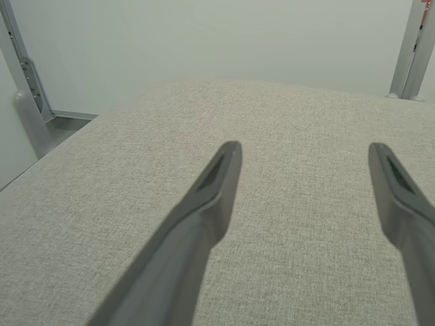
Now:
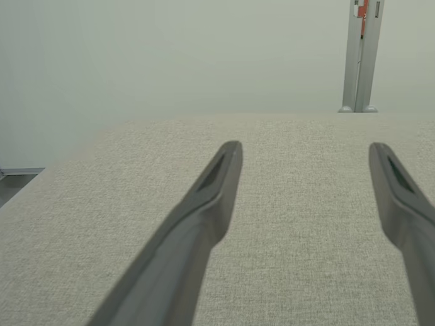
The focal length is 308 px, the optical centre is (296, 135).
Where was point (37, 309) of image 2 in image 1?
[100, 243]
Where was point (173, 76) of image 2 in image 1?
[224, 40]
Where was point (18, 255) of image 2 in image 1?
[82, 189]
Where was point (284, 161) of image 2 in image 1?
[340, 137]
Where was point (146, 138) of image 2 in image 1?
[202, 96]
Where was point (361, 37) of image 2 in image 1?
[421, 27]
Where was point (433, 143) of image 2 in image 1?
out of view
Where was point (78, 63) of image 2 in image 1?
[135, 17]
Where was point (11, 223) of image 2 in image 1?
[74, 158]
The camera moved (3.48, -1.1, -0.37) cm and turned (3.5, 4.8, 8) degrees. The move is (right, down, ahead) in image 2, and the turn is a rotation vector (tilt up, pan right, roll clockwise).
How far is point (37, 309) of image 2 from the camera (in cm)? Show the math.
Same point in image 1: (100, 243)
Lens distortion: too large to triangulate
Depth ~ 20.4 cm
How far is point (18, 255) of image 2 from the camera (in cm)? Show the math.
Same point in image 1: (82, 189)
Lens distortion: too large to triangulate
Depth ~ 24.7 cm
